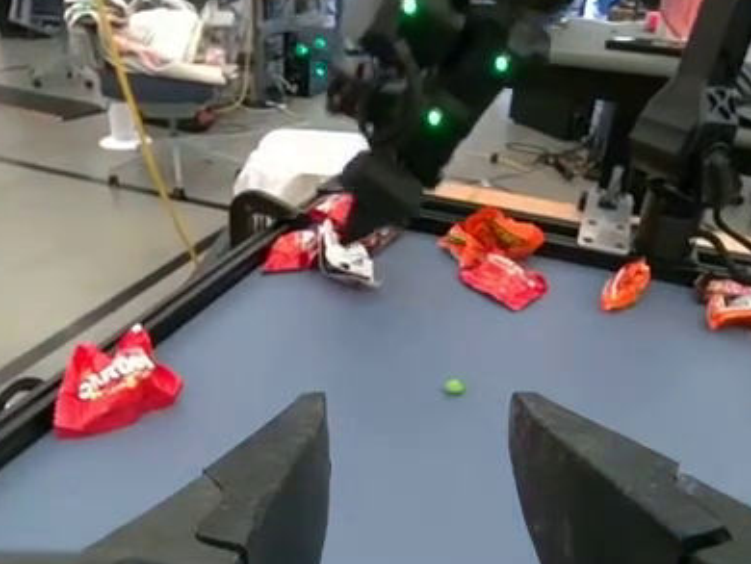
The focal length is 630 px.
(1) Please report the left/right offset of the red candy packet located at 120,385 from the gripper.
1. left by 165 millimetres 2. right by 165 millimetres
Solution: 1
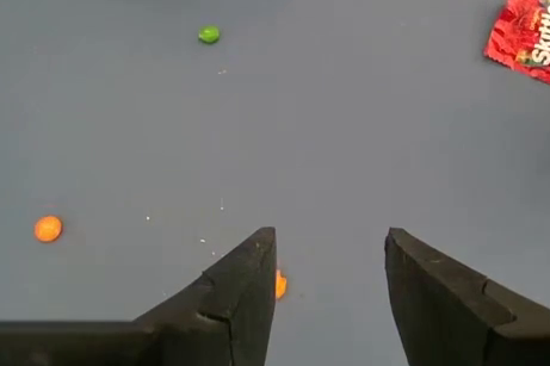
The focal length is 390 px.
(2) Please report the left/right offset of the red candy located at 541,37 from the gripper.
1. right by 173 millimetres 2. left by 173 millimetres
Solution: 1
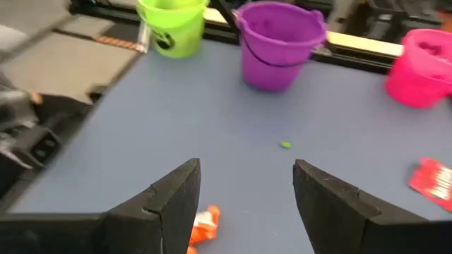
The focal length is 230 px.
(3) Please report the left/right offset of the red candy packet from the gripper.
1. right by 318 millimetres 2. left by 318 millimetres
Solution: 1
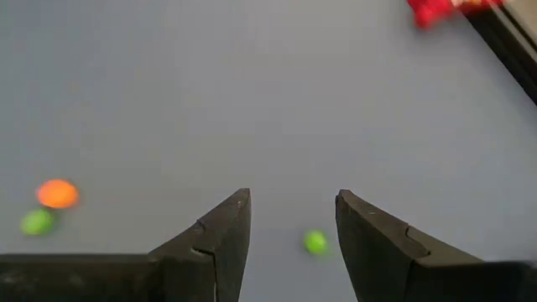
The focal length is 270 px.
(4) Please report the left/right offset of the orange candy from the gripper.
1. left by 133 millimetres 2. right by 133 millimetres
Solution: 1
